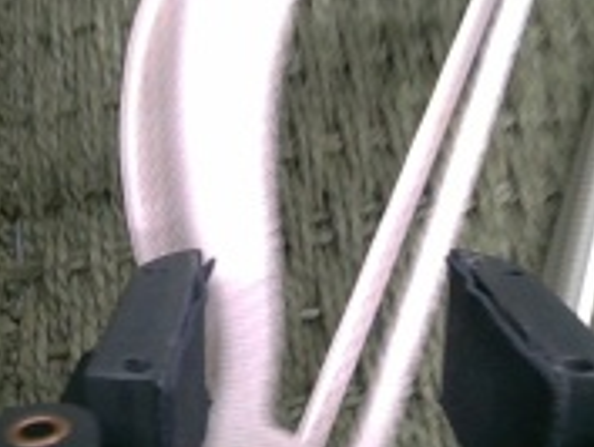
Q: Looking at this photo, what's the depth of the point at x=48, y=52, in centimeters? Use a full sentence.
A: Seen from the camera, the point at x=48, y=52 lies at a depth of 21.3 cm.
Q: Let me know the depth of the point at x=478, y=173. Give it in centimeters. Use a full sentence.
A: Along the camera's viewing axis, the point at x=478, y=173 is 20.5 cm out.
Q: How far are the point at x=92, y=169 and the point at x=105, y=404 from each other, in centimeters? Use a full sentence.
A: The vector from the point at x=92, y=169 to the point at x=105, y=404 has a length of 13.7 cm.
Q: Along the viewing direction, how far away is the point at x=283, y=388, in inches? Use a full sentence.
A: The point at x=283, y=388 appears at a camera distance of 7.0 in.
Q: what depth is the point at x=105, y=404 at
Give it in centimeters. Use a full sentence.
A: Along the camera's viewing axis, the point at x=105, y=404 is 7.1 cm out.
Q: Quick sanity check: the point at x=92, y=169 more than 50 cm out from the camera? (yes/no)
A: No.
